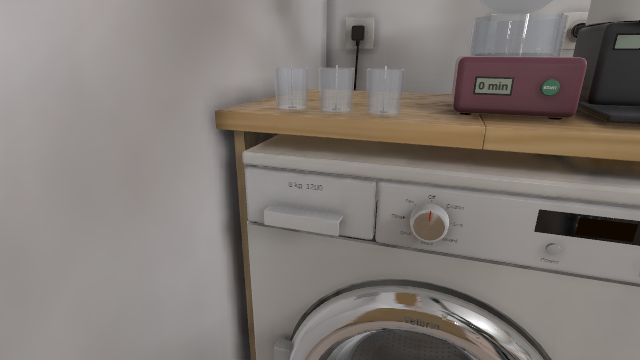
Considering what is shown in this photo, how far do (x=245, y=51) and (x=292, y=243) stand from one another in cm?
35.0

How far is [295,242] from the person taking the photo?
0.598 meters

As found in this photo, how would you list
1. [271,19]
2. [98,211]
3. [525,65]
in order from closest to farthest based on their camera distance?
1. [98,211]
2. [525,65]
3. [271,19]

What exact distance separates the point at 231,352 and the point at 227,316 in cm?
8.9

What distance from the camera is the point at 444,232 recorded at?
488 millimetres

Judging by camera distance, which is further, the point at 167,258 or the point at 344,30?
the point at 344,30

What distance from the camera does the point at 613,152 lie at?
0.428 metres

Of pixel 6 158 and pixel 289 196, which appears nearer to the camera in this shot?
pixel 6 158

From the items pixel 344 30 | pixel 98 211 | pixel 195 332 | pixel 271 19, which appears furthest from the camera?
pixel 344 30

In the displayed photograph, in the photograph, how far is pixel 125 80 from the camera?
412mm

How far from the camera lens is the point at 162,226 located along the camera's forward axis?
0.495 metres

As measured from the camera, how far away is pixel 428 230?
49.3 cm

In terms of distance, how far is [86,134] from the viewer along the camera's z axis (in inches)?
14.70

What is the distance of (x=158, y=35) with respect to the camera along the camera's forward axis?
0.452 m

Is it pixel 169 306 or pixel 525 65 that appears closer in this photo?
pixel 525 65

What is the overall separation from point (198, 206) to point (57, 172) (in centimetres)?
23.3

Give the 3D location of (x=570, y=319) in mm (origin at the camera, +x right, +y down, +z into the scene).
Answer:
(342, 190, 495)

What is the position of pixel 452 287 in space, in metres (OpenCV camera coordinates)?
(0.195, 0.158, 0.535)

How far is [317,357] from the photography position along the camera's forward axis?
60.6 centimetres

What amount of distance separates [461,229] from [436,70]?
2.114ft

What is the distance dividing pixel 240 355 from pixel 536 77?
73.6 centimetres

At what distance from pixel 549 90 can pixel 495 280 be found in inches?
10.63

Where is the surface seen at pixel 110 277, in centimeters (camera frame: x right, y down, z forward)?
(-24.3, 11.3, 42.2)
